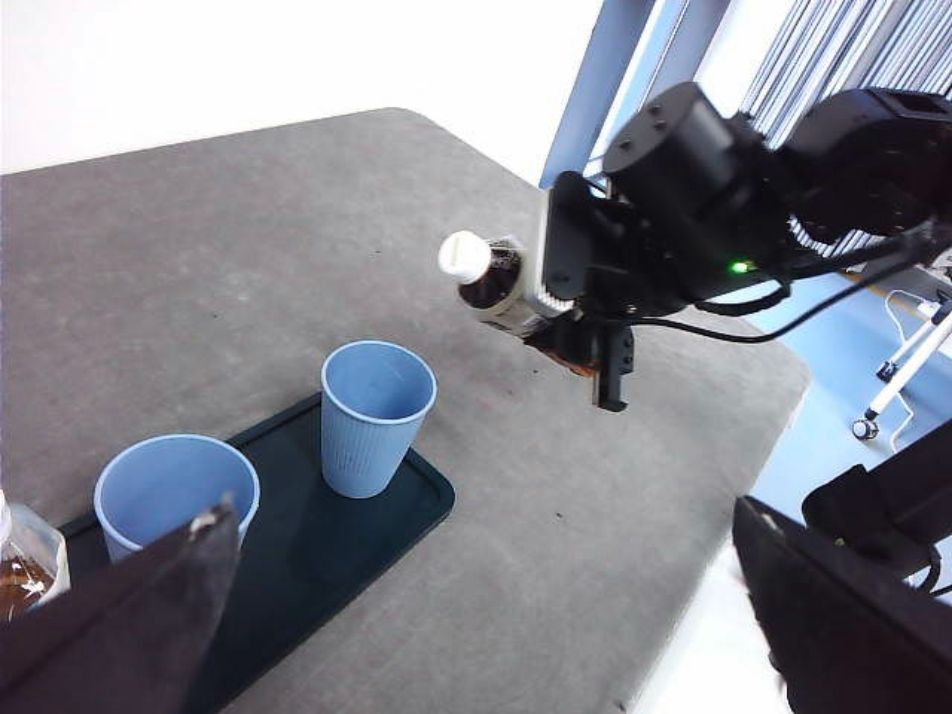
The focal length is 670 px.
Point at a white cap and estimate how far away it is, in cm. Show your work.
Location: (464, 259)
Endpoints: (443, 241), (485, 270)
Apparent size = sqrt((485 - 443)^2 + (270 - 241)^2) = 51 px
True size ≈ 2.9 cm
Distance = focal length * true size / apparent size = 670 * 2.9 / 51 = 38.1 cm
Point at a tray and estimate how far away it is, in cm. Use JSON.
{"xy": [319, 546], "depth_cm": 50.4}
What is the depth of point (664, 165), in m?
0.330
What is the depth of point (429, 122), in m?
1.186
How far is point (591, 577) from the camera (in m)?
0.563
